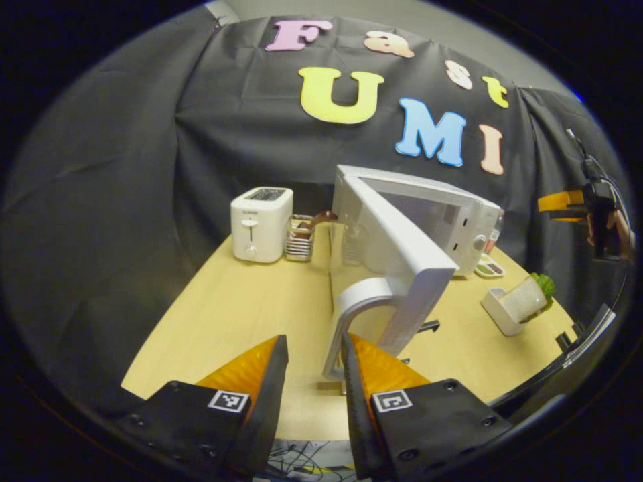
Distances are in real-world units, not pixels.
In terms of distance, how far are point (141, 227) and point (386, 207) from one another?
748 millimetres

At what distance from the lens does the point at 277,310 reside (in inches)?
15.09

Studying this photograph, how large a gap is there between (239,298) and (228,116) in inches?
28.59

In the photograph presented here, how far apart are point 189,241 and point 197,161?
16.03 inches

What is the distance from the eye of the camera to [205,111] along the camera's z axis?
0.588 m

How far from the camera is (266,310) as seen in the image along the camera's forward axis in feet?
1.239

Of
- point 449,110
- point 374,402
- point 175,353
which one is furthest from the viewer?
point 449,110

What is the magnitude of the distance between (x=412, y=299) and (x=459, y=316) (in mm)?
417

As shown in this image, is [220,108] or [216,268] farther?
[220,108]

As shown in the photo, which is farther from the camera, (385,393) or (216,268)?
(216,268)

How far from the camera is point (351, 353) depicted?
11.1 cm

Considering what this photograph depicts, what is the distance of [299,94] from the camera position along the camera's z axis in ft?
2.061

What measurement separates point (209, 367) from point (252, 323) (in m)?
0.124

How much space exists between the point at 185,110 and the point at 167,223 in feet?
1.747

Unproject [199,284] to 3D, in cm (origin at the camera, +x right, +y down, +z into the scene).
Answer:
(-27.0, 10.8, 41.3)

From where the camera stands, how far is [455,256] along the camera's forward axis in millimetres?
535

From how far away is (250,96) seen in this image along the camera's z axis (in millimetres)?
602

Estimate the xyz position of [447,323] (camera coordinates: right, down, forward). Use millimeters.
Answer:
(277, 200, 378)

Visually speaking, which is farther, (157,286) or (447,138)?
(447,138)

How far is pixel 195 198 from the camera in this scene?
758 millimetres

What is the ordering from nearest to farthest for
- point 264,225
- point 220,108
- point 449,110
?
point 264,225, point 220,108, point 449,110

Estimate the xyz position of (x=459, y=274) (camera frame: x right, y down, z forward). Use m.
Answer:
(0.415, 0.112, 0.542)

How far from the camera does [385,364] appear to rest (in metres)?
0.096
